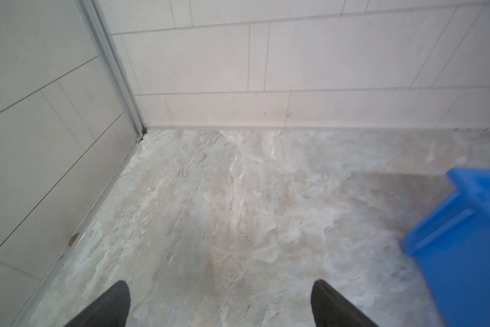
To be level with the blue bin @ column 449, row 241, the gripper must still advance 8.4 cm.
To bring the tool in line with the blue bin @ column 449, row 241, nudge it right.
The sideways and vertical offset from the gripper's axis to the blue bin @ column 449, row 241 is 23.4 cm to the right and 6.1 cm down.
